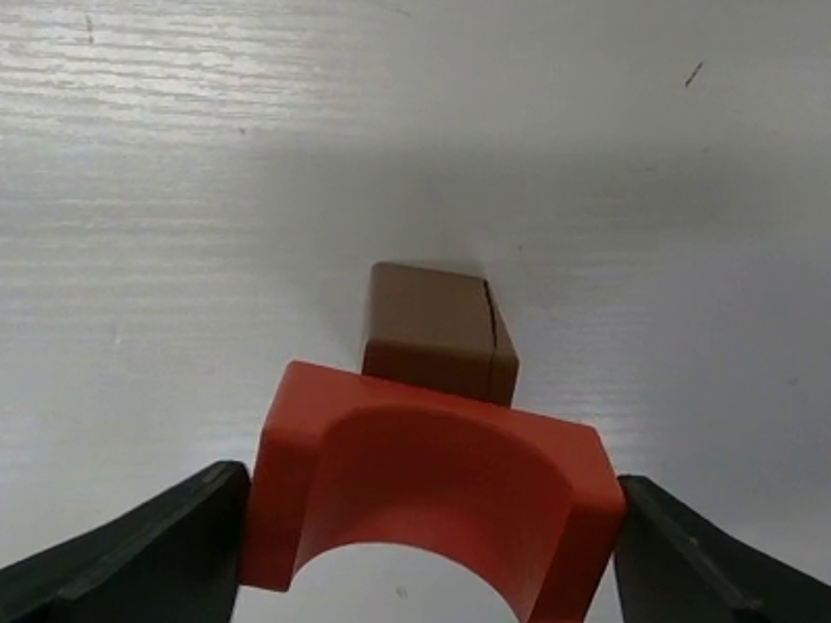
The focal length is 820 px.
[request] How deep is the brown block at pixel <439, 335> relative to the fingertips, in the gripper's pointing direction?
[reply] About 1.1 inches along the axis.
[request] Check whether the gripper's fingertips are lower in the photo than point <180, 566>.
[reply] No.
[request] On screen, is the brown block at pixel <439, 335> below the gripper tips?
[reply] No.
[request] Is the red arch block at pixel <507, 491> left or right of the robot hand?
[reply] Right, judging by the image.
